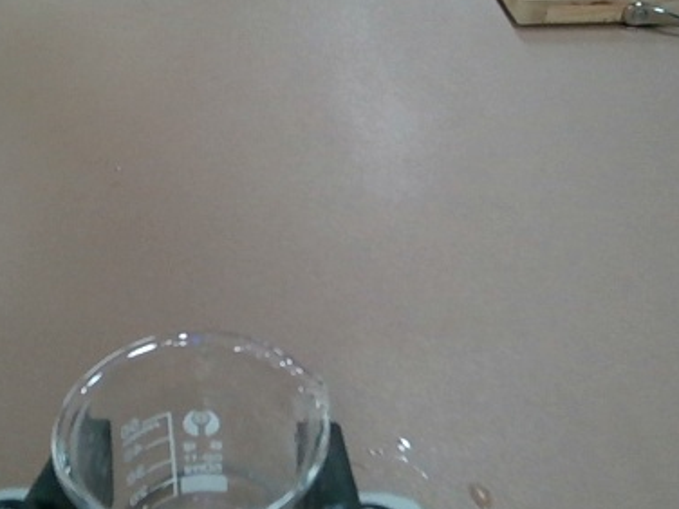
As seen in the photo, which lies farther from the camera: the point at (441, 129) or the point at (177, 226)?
the point at (441, 129)
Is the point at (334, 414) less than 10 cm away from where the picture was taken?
no
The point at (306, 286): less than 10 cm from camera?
no
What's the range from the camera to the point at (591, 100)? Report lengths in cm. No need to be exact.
approx. 35 cm
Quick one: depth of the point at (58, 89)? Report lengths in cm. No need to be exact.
approx. 35 cm
